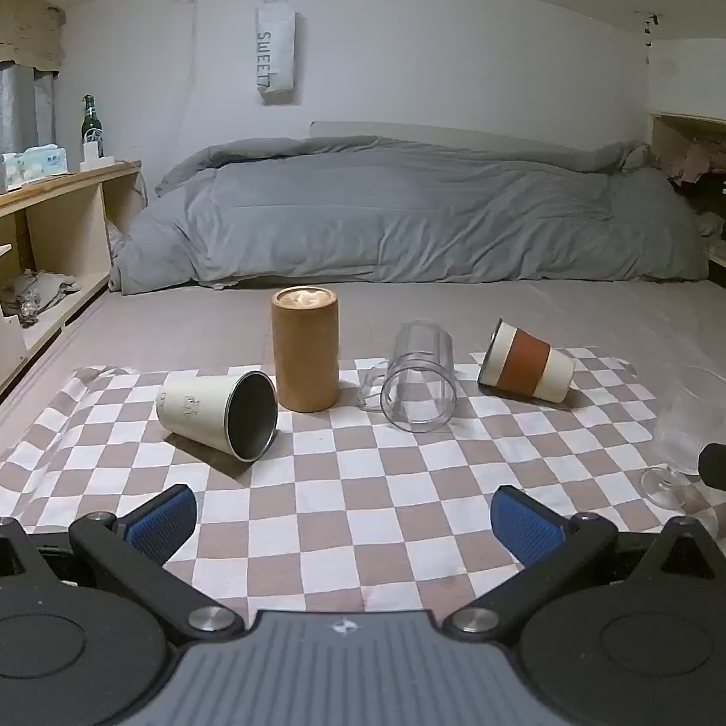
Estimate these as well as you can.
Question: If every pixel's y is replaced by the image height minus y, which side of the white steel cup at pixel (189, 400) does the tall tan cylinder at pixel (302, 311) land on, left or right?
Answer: Right.

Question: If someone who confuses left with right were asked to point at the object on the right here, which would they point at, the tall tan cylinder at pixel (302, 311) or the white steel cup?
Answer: The white steel cup.

